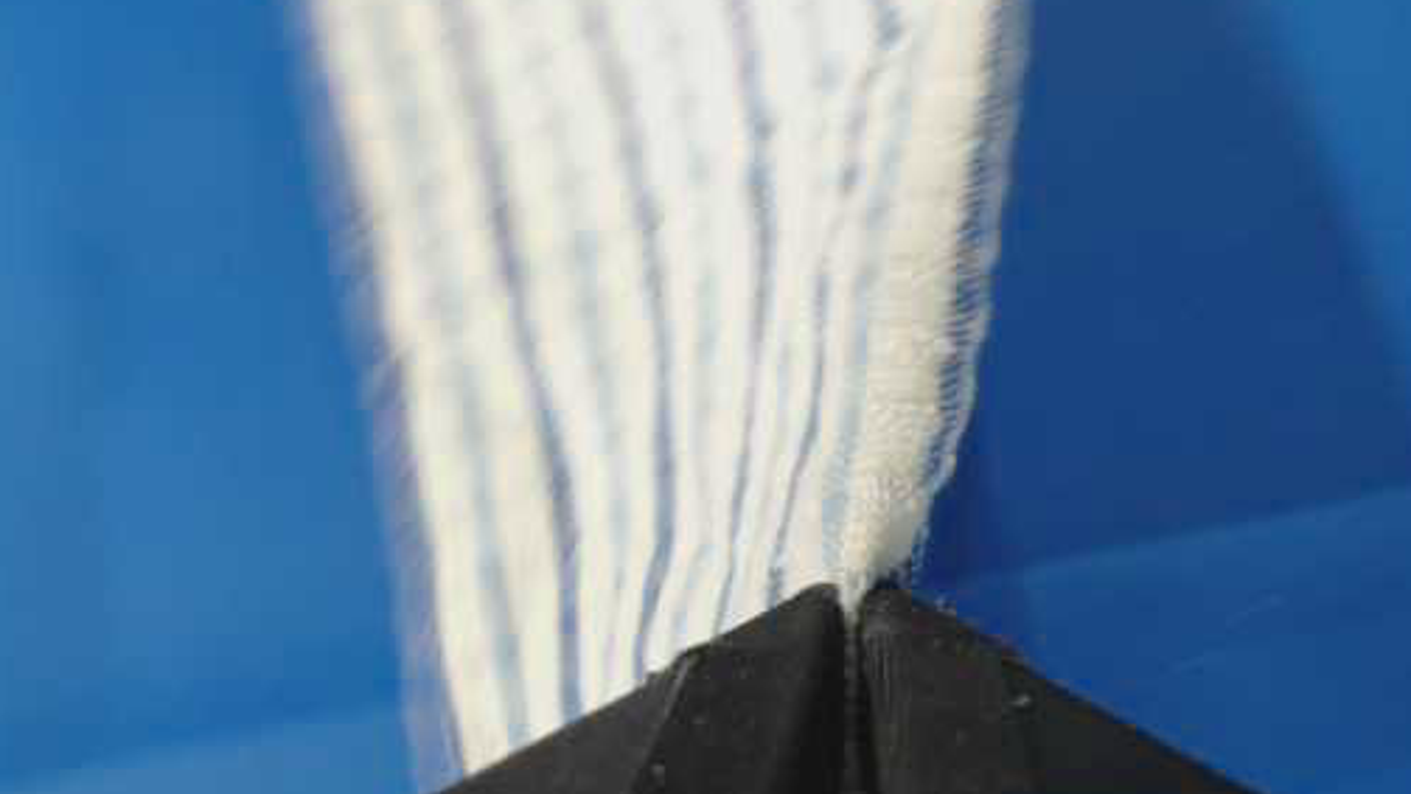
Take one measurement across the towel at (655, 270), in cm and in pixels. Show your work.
Actual size ≈ 10.7 cm
Endpoints: (377, 321), (1000, 207)
Size in the image = √((1000 - 377)² + (321 - 207)²) = 633 px
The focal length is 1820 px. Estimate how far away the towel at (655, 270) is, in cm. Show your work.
Depth = focal length × actual size / size in the image = 1820 × 10.7 / 633 = 30.8 cm
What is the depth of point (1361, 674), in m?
0.271
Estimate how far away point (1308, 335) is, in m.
0.289
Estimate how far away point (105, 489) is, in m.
0.311
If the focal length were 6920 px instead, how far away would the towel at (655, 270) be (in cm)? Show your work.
Depth = focal length × actual size / size in the image = 6920 × 10.7 / 633 = 117.0 cm
